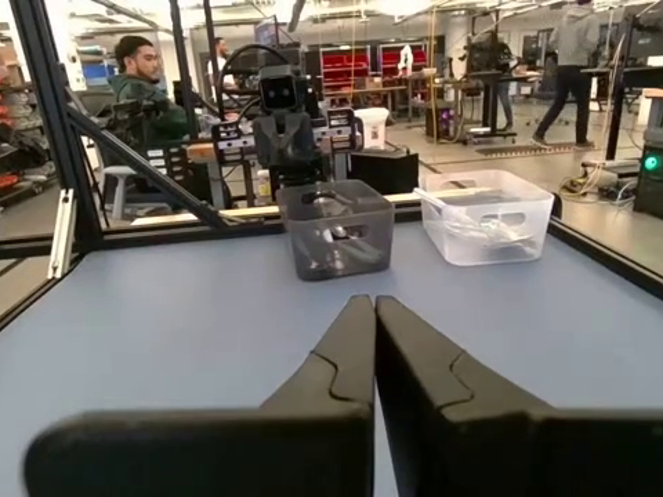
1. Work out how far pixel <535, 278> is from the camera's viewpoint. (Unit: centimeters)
54.3 cm
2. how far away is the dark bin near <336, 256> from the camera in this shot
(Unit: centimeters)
56.3 cm
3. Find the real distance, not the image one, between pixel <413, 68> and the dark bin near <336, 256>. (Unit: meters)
4.362 m
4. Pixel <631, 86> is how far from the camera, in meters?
3.493 m
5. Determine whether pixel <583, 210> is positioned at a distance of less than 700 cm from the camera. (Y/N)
Y
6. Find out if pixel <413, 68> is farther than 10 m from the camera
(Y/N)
N
